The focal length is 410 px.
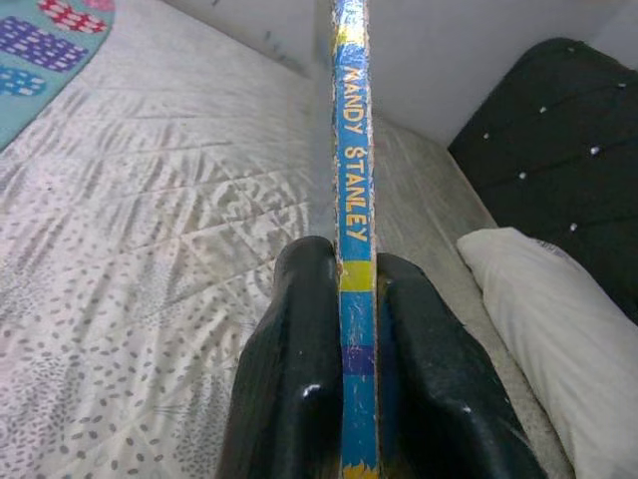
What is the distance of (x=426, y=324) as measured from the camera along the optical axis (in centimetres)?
6.6

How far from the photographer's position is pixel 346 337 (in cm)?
7.3

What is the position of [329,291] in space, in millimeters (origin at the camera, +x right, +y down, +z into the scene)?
(1, 9, 73)

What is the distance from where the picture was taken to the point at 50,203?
1.709 feet

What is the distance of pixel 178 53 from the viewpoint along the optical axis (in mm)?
1042

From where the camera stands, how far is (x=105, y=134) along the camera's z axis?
2.198 ft

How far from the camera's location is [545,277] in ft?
2.923

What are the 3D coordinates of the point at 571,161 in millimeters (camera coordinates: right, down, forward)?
(738, -233, 1204)

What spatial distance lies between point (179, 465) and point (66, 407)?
4.65 inches

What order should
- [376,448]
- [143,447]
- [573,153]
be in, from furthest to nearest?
[573,153]
[143,447]
[376,448]

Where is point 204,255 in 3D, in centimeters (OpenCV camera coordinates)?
(-17.4, 2.4, 59.3)

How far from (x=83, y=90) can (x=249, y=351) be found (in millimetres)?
831

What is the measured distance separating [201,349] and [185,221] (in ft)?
0.729

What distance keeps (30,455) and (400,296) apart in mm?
407

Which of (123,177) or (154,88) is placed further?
(154,88)

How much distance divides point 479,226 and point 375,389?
1.320 meters

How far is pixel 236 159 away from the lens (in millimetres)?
824

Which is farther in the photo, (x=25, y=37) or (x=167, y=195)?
(x=25, y=37)

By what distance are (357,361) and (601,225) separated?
124.8cm

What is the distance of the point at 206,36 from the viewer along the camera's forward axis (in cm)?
123.1

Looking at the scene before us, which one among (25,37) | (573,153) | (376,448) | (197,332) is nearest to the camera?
(376,448)

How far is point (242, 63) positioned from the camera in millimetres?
1222

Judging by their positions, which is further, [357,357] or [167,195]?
[167,195]
